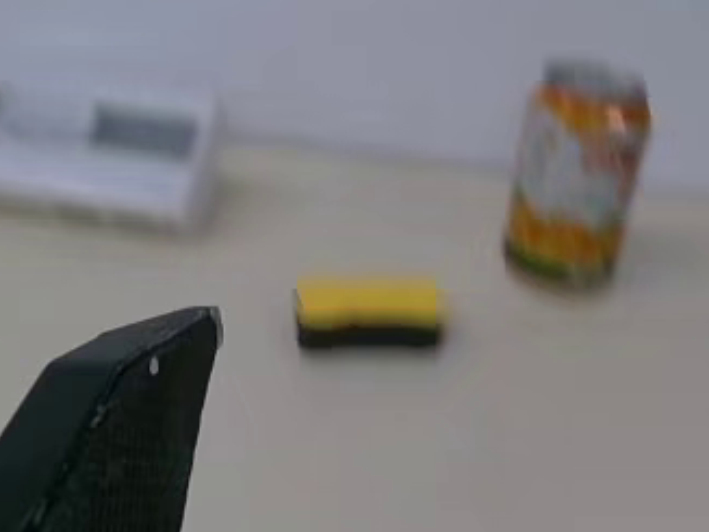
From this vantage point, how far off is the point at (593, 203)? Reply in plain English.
The point at (593, 203) is at a depth of 43.0 centimetres.
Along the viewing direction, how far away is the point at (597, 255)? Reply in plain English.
The depth of the point at (597, 255) is 44.9 centimetres.
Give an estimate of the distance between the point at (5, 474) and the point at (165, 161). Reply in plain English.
The segment joining the point at (5, 474) and the point at (165, 161) has a length of 42.3 centimetres.
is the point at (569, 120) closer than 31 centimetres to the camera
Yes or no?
no
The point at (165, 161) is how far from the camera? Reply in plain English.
The camera is separated from the point at (165, 161) by 47.6 centimetres.
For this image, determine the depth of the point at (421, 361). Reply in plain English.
Relative to the camera, the point at (421, 361) sits at a depth of 40.2 centimetres.
